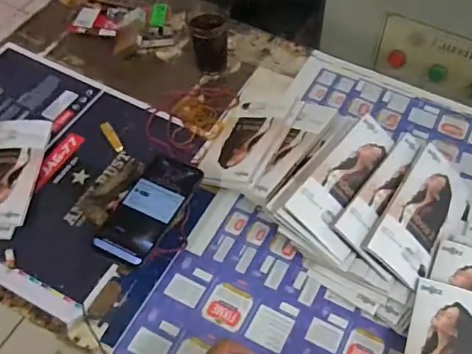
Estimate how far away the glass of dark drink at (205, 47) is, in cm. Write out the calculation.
Opposite edges: (205, 13), (216, 74)
True span ≈ 10.2 cm
Span in the image = √((216 - 205)² + (74 - 13)²) = 62 px
Focal length ≈ 460 px
Depth = focal length × true span / span in the image = 460 × 10.2 / 62 = 75.7 cm
